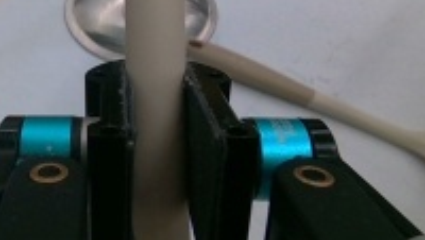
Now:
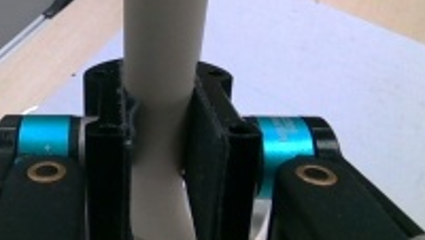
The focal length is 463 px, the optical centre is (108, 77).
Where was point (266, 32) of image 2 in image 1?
out of view
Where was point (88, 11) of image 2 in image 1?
out of view
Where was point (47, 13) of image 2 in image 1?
out of view
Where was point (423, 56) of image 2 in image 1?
out of view
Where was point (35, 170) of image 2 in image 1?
on the gripper
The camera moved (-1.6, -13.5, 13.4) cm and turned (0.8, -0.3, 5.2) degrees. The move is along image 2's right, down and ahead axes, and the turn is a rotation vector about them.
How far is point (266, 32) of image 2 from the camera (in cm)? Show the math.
In image 1: out of view, so can't triangulate
Depth by eye ≈ 40.2 cm
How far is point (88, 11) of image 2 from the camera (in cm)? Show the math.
In image 1: out of view, so can't triangulate
Depth by eye ≈ 45.1 cm
